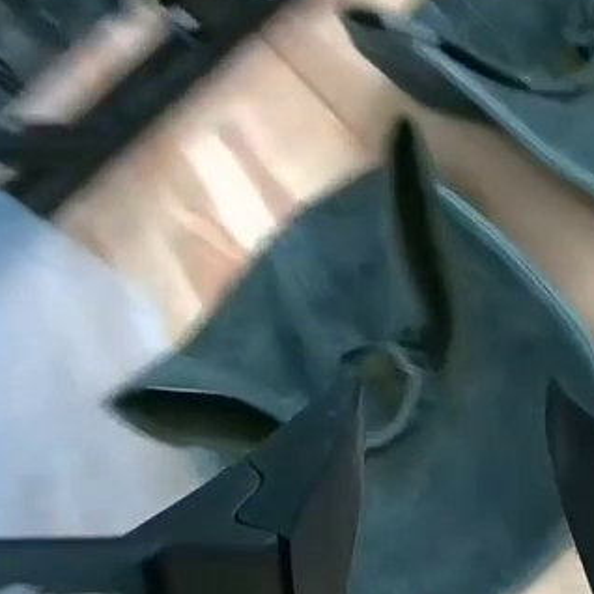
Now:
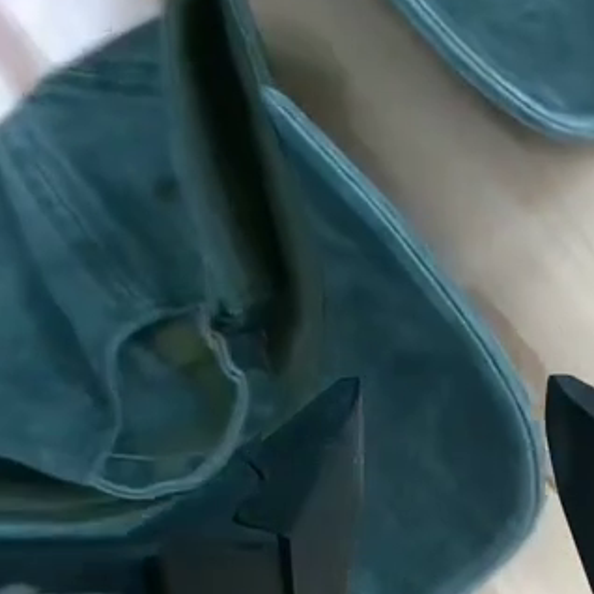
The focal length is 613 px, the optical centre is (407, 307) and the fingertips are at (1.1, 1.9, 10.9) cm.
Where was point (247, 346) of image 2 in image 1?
[420, 357]
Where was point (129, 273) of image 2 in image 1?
[343, 320]
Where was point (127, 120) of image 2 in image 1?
[348, 230]
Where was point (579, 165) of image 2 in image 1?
out of view
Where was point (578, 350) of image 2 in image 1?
out of view
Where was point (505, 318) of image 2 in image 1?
out of view
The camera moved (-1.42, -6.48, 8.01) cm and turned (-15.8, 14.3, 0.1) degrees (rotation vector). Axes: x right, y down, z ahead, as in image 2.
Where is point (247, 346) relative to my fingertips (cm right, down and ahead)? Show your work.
In image 1: (420, 357)
Lens distortion: small
Without the rotation = (420, 357) rotated by (15.8, -14.3, -0.1) degrees = (262, 185)
Shift in y = 185 - 346 = -161 px
Pixels from centre = 185 - 307 = -122 px
Depth = (focal length · move down - pixels from centre · move ahead) / shift = (613 · (-6.48) - (-122) · 8.01) / (-161) = (-3972.24 - (-977.22)) / (-161) = -2995.02 / (-161) = 18.6 cm
Right of the camera = (x - centre x) · depth / focal length = (247 - 407) · 18.6 / 613 = -4.9 cm
Down from the camera = (y - centre y) · depth / focal length = (346 - 307) · 18.6 / 613 = 1.2 cm
Offset = (right, down, depth) - fingertips = (-4.9, 1.2, 18.6) - (1.1, 1.9, 10.9) = (-6.0, -0.7, 7.7) cm
Is that point where the fingertips would close? no
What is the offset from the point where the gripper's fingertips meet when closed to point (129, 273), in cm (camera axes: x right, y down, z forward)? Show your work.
In image 1: (343, 320)
Lens distortion: small
Without the rotation = (343, 320) rotated by (15.8, -14.3, -0.1) degrees = (174, 142)
Shift in y = 142 - 273 = -131 px
Pixels from centre = 142 - 307 = -165 px
Depth = (focal length · move down - pixels from centre · move ahead) / shift = (613 · (-6.48) - (-165) · 8.01) / (-131) = (-3972.24 - (-1321.65)) / (-131) = -2650.59 / (-131) = 20.2 cm
Right of the camera = (x - centre x) · depth / focal length = (129 - 407) · 20.2 / 613 = -9.2 cm
Down from the camera = (y - centre y) · depth / focal length = (273 - 307) · 20.2 / 613 = -1.1 cm
Offset = (right, down, depth) - fingertips = (-9.2, -1.1, 20.2) - (1.1, 1.9, 10.9) = (-10.3, -3.0, 9.3) cm
Is that point where the fingertips would close? no
